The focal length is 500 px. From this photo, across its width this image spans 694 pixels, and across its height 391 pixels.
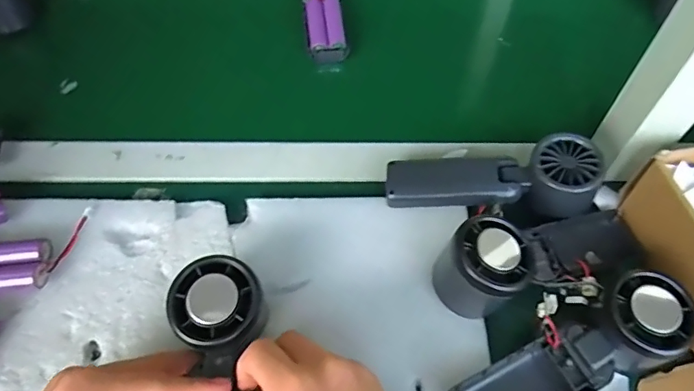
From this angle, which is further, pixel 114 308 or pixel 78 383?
pixel 114 308

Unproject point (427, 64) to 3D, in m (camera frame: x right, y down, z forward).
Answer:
(0.145, -0.233, 0.875)

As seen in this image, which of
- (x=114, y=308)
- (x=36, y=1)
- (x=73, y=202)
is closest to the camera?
(x=114, y=308)

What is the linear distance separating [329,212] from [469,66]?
0.580 metres

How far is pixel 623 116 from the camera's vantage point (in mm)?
386

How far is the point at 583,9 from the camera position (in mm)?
774

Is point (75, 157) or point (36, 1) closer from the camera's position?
point (75, 157)

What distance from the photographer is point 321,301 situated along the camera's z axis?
14.57 inches

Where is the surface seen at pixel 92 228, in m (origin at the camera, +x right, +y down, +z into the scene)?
(-0.192, 0.024, 0.397)

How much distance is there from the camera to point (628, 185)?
388 mm

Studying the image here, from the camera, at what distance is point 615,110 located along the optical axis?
0.397 metres

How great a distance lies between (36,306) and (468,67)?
73.5cm

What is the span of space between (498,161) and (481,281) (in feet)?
0.383

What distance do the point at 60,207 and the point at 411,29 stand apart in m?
0.606

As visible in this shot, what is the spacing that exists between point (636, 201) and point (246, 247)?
0.303 meters

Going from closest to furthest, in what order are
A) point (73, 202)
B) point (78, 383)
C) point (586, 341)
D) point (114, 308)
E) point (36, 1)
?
point (78, 383)
point (586, 341)
point (114, 308)
point (73, 202)
point (36, 1)

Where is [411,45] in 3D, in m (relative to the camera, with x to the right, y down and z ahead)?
(0.112, -0.258, 0.845)

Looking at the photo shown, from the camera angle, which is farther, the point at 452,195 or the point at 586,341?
the point at 452,195

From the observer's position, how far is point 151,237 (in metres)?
0.396

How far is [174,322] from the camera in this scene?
1.027 ft

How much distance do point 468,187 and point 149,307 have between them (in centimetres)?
25.1

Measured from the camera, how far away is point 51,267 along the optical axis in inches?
14.81

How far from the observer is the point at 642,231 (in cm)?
38.0
